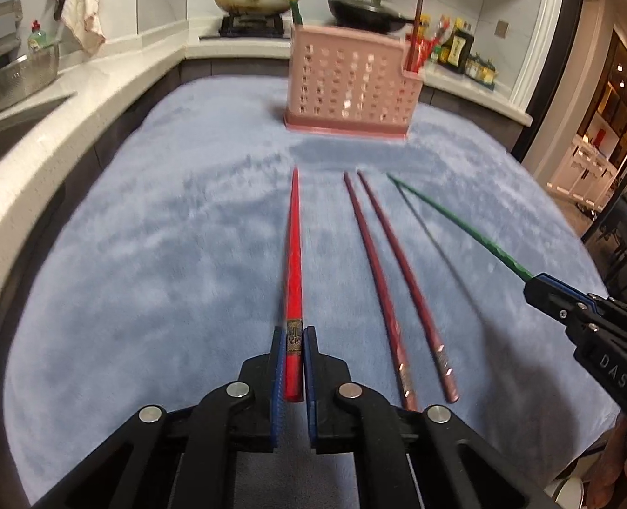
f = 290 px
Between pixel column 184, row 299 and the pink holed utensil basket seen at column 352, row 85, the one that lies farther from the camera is the pink holed utensil basket seen at column 352, row 85.
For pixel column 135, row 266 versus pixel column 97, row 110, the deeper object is pixel column 97, row 110.
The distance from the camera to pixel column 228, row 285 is 0.188 m.
